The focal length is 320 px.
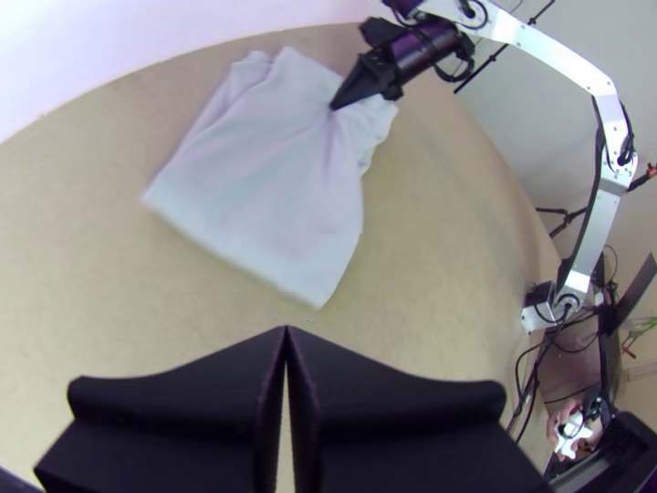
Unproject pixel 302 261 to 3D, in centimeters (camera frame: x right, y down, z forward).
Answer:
(-2.7, 1.5, 32.4)

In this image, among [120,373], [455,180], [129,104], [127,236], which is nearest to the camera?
[120,373]

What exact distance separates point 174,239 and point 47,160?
179mm

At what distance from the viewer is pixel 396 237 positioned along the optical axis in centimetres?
39.8

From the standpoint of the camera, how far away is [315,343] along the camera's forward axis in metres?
0.083

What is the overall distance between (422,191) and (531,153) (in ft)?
5.316

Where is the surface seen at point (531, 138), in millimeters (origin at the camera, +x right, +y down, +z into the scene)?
(1209, -622, 1487)

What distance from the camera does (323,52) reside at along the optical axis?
47.4 cm

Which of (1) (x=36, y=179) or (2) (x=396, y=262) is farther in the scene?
(2) (x=396, y=262)

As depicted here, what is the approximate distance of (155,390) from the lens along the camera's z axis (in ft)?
0.131

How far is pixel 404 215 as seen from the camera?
1.372ft

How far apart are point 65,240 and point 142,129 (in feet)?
0.494

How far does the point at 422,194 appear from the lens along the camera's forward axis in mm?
452

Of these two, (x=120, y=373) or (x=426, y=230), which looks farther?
(x=426, y=230)

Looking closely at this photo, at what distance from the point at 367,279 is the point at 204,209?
19.2 centimetres

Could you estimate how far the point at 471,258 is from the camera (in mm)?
462

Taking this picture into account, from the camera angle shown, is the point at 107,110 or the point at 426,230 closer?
the point at 107,110

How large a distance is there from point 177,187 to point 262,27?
1.114ft

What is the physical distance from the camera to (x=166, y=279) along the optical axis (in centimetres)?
25.6

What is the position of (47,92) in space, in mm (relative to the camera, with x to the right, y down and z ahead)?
(-315, -185, 221)

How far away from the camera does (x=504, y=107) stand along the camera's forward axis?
4.851 feet

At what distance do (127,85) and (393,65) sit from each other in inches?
13.08

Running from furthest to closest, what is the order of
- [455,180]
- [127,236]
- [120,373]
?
[455,180] > [127,236] > [120,373]
